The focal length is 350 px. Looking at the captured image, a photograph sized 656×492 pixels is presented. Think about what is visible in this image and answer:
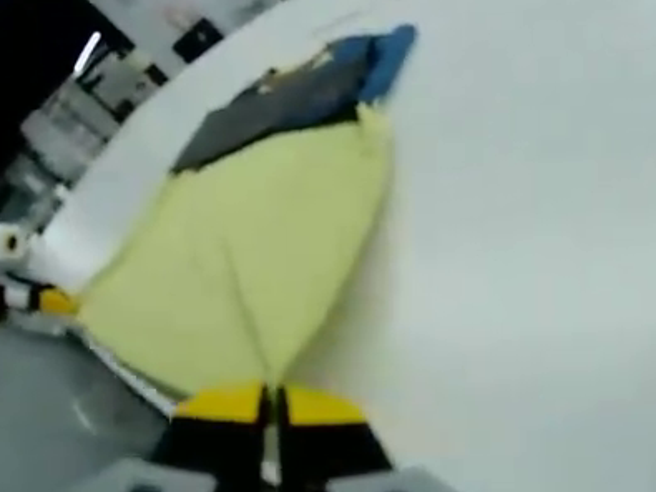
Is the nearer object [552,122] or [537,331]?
[537,331]

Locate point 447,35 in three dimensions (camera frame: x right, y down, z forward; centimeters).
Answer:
(12.8, -20.0, 28.5)

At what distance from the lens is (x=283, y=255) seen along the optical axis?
0.680 ft

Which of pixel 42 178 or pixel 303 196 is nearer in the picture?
pixel 303 196

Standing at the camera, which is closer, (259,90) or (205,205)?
(205,205)

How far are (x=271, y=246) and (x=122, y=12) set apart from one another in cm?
342.0

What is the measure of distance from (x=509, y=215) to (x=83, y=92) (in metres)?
6.721

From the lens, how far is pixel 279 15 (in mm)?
843

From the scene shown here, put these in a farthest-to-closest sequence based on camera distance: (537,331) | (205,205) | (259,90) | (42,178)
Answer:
(42,178) → (259,90) → (205,205) → (537,331)

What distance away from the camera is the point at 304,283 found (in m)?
0.185

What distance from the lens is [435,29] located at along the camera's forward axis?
306 mm

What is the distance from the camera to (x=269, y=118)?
35.0 centimetres

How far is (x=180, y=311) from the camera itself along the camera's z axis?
224 millimetres

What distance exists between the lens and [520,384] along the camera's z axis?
115 millimetres

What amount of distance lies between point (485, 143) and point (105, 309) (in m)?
0.349

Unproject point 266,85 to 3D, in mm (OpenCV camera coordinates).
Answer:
(-79, -221, 439)

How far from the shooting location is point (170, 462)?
2.46 inches

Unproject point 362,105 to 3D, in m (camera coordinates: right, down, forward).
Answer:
(0.032, -0.114, 0.270)

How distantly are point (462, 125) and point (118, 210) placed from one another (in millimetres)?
588

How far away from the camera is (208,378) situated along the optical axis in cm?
16.5

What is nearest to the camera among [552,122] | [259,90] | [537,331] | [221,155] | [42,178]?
[537,331]

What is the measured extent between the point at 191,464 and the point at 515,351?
122 mm

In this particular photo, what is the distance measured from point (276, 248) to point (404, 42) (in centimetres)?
25.6
